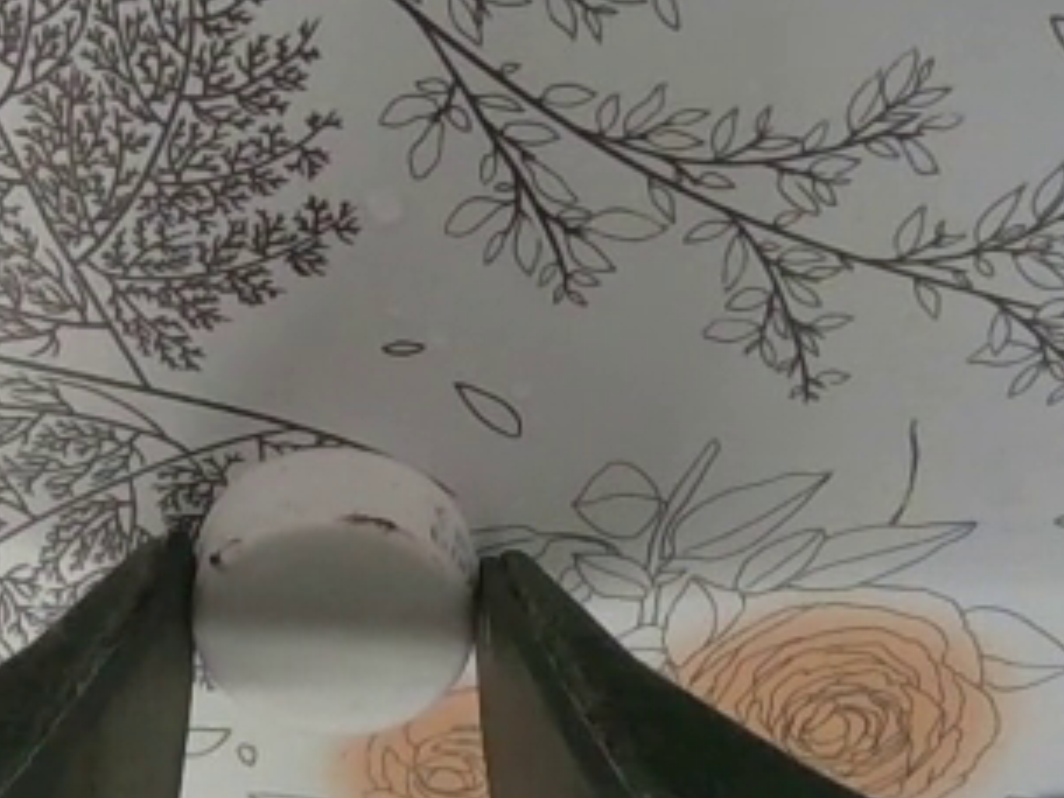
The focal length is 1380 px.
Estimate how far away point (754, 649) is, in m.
0.155
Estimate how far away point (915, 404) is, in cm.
13.8
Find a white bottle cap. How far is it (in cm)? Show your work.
Position in the image: (334, 551)
Opposite edges: (327, 729), (341, 450)
Apparent span = √((341 - 327)² + (729 - 450)²) = 279 px
Real span ≈ 3.0 cm
Depth = focal length × real span / apparent span = 1380 × 3.0 / 279 = 14.8 cm
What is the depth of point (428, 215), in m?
0.130
